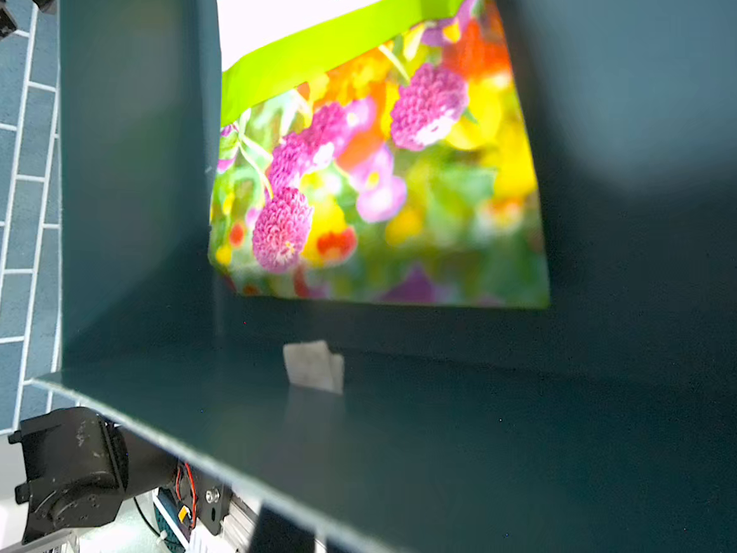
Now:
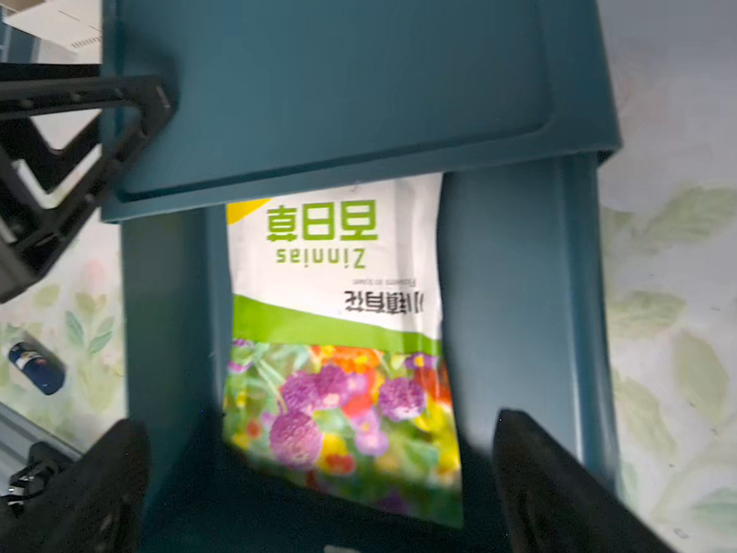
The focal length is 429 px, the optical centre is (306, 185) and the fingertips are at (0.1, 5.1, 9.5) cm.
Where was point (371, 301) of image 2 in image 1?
out of view
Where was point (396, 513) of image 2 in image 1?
[423, 306]
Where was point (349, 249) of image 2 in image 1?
out of view
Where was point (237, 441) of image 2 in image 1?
[219, 257]
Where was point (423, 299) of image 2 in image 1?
out of view
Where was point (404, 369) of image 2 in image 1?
[424, 51]
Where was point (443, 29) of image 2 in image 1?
out of view
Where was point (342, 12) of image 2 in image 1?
out of view
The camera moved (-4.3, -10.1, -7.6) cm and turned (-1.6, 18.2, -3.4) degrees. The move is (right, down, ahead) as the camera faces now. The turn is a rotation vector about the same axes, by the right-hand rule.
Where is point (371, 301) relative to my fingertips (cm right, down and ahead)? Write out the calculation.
Match in image 1: out of view, so can't triangulate
Estimated depth ≈ 18.4 cm
Right of the camera ≈ 2.8 cm
Down from the camera ≈ 4.6 cm
From the fingertips = (right, down, depth) - fingertips = (2.8, 4.6, 18.4) - (0.1, 5.1, 9.5) = (2.7, -0.5, 8.9) cm
Between the fingers? no
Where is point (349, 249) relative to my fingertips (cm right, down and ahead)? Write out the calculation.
Match in image 1: out of view, so can't triangulate
Estimated depth ≈ 18.9 cm
Right of the camera = (x - centre x) * depth / focal length = (349 - 306) * 18.9 / 429 = 1.9 cm
Down from the camera = (y - centre y) * depth / focal length = (249 - 185) * 18.9 / 429 = 2.8 cm
From the fingertips = (right, down, depth) - fingertips = (1.9, 2.8, 18.9) - (0.1, 5.1, 9.5) = (1.8, -2.3, 9.4) cm
Between the fingers? no
